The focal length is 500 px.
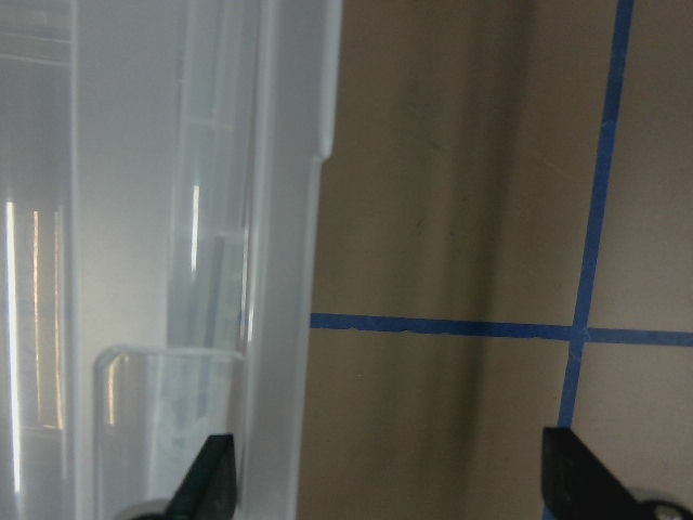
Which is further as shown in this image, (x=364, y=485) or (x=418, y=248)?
(x=364, y=485)

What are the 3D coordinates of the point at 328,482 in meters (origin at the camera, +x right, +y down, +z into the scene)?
(-0.014, 0.151, 0.341)

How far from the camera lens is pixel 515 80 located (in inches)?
12.05

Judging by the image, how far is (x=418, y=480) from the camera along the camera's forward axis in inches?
13.60

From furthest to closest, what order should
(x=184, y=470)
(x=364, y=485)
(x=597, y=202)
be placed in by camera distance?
(x=364, y=485), (x=597, y=202), (x=184, y=470)

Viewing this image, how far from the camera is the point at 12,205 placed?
10.95 inches

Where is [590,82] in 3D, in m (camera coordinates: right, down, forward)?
(0.149, -0.109, 0.309)

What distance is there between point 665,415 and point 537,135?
8.48 inches

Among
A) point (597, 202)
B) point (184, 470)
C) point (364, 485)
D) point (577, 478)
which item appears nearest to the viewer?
point (577, 478)

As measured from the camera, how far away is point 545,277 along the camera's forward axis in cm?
32.8

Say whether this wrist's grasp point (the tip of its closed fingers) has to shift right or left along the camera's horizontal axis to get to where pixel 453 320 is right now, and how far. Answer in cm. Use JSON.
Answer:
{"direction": "right", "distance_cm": 5.6}

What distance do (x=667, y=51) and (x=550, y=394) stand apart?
0.756 feet

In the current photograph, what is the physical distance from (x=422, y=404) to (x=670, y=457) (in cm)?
18.5

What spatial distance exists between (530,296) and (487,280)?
0.031m

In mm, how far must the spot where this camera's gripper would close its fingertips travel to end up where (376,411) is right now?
180

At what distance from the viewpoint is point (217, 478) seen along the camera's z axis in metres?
0.126

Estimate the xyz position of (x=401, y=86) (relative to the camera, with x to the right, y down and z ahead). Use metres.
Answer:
(0.031, -0.104, 0.302)

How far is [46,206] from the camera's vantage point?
0.282m

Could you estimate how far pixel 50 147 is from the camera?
0.912 feet

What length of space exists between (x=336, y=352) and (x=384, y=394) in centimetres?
4.4

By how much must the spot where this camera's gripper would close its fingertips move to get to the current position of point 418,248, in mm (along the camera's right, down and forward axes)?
(32, -65, 159)

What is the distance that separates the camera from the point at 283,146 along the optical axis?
0.981ft

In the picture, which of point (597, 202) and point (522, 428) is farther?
point (522, 428)

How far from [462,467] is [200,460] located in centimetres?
26.4

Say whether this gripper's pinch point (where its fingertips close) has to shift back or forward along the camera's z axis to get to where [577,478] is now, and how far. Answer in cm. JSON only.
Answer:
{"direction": "back", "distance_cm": 3.8}

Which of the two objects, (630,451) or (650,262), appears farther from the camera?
(630,451)

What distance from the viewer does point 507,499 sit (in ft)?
1.157
